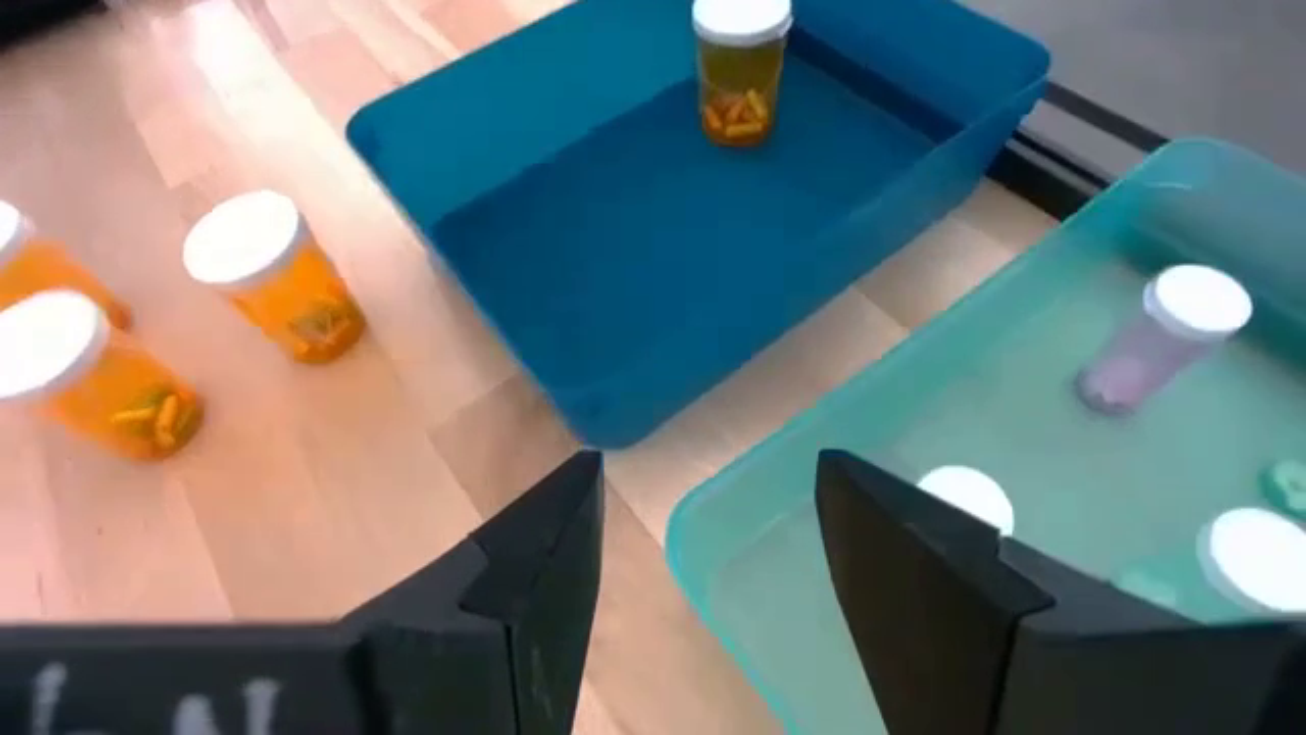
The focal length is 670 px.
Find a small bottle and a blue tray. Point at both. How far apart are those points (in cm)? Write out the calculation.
Small bottle: pixel (1194, 315), depth ≈ 21.1 cm
Blue tray: pixel (645, 246), depth ≈ 32.3 cm
Offset across the image ≈ 18.1 cm
Depth offset = 32.3 - 21.1 = 11.2 cm
Distance = sqrt(offset across the image^2 + depth offset^2) = sqrt(18.1^2 + 11.2^2) = 21.3 cm
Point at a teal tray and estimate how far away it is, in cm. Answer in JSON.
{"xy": [1117, 482], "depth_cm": 24.5}
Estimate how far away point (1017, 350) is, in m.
0.277
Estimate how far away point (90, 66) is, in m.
0.450
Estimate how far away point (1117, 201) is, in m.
0.247
